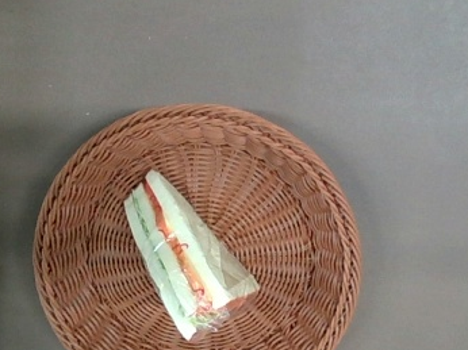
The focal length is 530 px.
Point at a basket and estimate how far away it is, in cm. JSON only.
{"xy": [269, 197], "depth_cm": 49.3}
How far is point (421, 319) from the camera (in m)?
0.532
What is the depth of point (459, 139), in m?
0.491
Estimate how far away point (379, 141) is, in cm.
49.3
